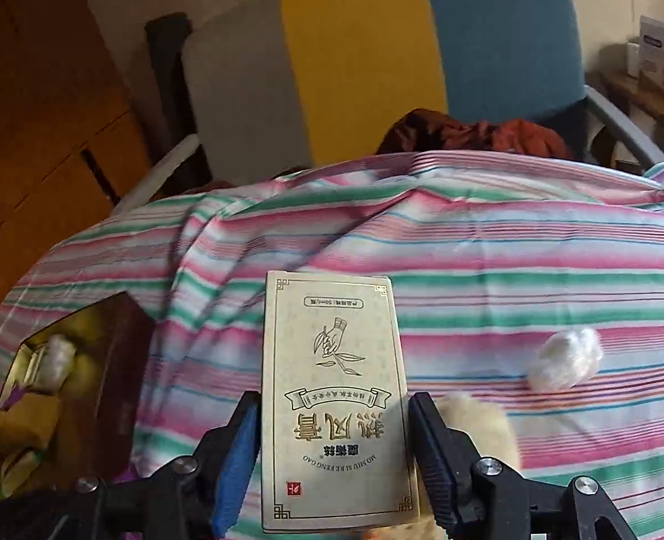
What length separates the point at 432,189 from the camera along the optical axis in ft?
1.210

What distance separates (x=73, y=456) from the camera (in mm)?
257

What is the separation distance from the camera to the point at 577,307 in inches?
9.75

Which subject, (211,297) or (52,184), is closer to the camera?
(211,297)

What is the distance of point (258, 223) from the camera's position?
440 millimetres

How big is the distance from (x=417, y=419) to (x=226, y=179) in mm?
1120

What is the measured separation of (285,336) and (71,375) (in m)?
0.417

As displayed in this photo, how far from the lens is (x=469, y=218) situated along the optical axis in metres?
0.357

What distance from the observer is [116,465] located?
0.218 meters

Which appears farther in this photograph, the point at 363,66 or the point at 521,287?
the point at 363,66

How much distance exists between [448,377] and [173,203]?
1.723 ft

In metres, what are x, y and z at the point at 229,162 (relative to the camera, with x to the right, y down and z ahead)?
(-0.330, -0.355, 1.051)

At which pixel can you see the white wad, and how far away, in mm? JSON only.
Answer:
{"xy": [565, 358], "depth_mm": 191}

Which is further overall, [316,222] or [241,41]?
[241,41]

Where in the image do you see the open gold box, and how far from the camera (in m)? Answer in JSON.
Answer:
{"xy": [51, 397], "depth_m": 0.303}

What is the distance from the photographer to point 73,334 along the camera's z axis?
373 mm

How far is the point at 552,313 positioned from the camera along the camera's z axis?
0.251 m

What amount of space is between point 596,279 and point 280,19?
3.062 feet

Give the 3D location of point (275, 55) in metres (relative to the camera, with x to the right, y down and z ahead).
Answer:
(-0.154, -0.598, 0.810)
